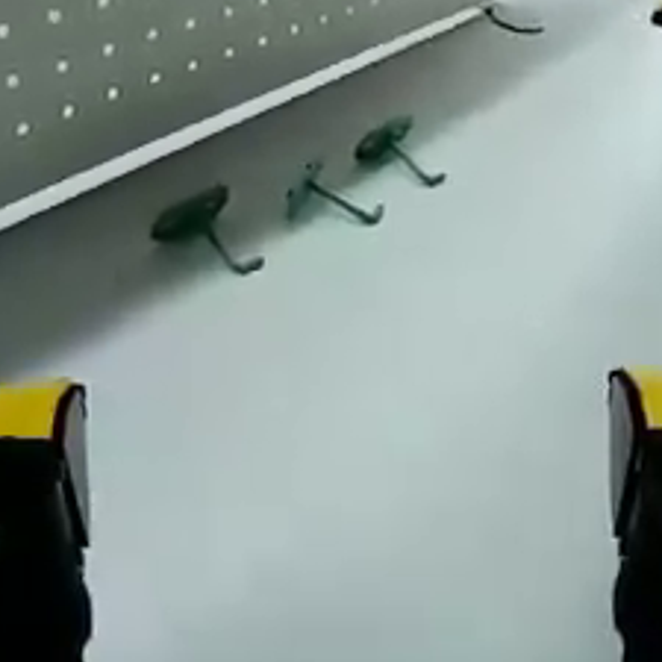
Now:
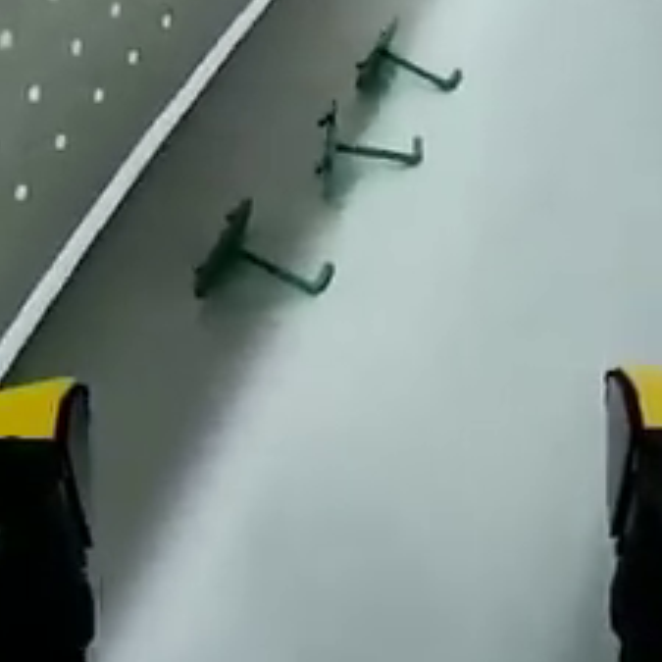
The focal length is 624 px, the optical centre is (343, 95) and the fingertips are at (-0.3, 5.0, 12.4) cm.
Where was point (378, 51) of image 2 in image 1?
[385, 137]
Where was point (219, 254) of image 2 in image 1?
[184, 218]
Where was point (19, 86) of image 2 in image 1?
[52, 54]
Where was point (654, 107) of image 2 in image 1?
[602, 252]
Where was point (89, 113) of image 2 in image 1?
[101, 101]
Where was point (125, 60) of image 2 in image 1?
[147, 77]
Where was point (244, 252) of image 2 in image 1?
[206, 227]
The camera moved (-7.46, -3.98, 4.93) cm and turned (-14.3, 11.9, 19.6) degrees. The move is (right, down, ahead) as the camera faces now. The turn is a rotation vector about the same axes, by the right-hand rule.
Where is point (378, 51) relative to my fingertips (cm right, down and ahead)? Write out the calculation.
Match in image 1: (385, 137)
Lens distortion: small
Without the rotation = (385, 137) rotated by (14.3, -11.9, -19.6) degrees = (241, -12)
Shift in x = 241 - 378 = -137 px
Pixels from centre = 241 - 343 = -102 px
Depth = (focal length × move right - pixels from centre × move ahead) / shift = (624 × (-7.46) - (-102) × 4.93) / (-137) = (-4655.04 - (-502.86)) / (-137) = -4152.18 / (-137) = 30.3 cm
Right of the camera = (x - centre x) × depth / focal length = (378 - 343) × 30.3 / 624 = 1.7 cm
Down from the camera = (y - centre y) × depth / focal length = (51 - 95) × 30.3 / 624 = -2.1 cm
From the fingertips = (right, down, depth) - fingertips = (1.7, -2.1, 30.3) - (-0.3, 5.0, 12.4) = (2.0, -7.1, 17.9) cm
Between the fingers? no
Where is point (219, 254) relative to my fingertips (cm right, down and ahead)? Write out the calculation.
Match in image 1: (184, 218)
Lens distortion: small
Without the rotation = (184, 218) rotated by (14.3, -11.9, -19.6) degrees = (73, 137)
Shift in x = 73 - 219 = -146 px
Pixels from centre = 73 - 343 = -270 px
Depth = (focal length × move right - pixels from centre × move ahead) / shift = (624 × (-7.46) - (-270) × 4.93) / (-146) = (-4655.04 - (-1331.1)) / (-146) = -3323.94 / (-146) = 22.8 cm
Right of the camera ≈ -4.7 cm
Down from the camera ≈ 6.0 cm
From the fingertips = (right, down, depth) - fingertips = (-4.7, 6.0, 22.8) - (-0.3, 5.0, 12.4) = (-4.4, 1.0, 10.4) cm
Between the fingers? no
